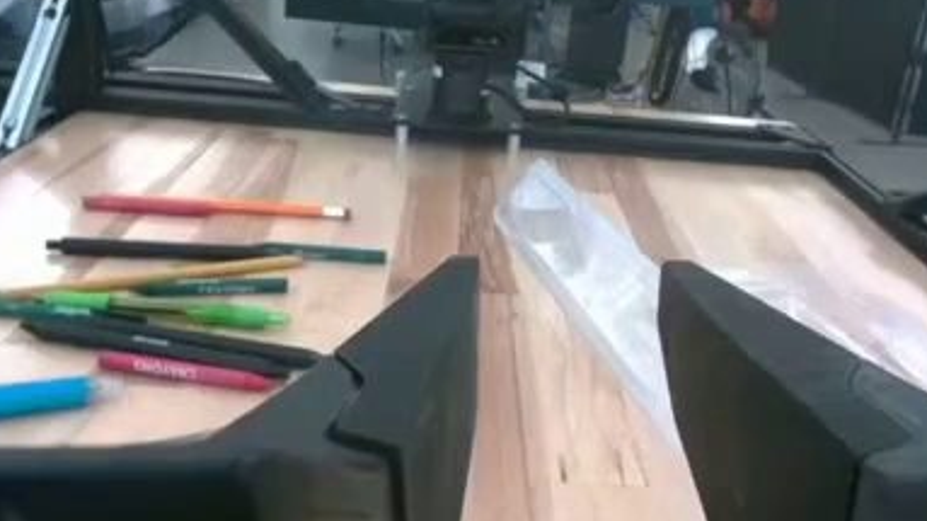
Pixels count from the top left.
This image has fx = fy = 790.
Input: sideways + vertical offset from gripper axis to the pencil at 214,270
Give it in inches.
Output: left by 7 in; down by 7 in
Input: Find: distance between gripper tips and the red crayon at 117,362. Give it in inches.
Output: 14 in
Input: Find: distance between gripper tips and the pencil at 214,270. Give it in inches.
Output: 17 in
